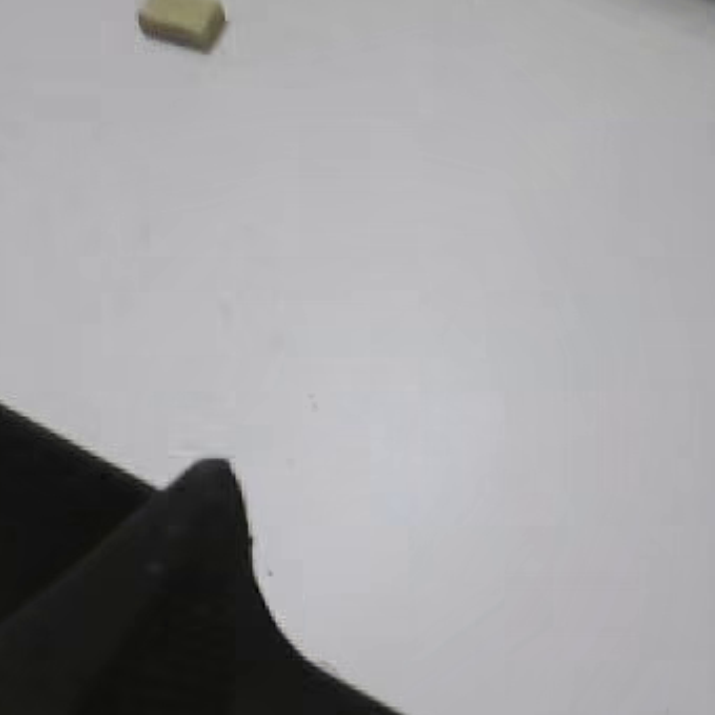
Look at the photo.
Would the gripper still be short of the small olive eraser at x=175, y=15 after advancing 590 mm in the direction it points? no
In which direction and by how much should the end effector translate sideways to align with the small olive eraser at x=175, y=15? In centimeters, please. I'd say 14 cm left.
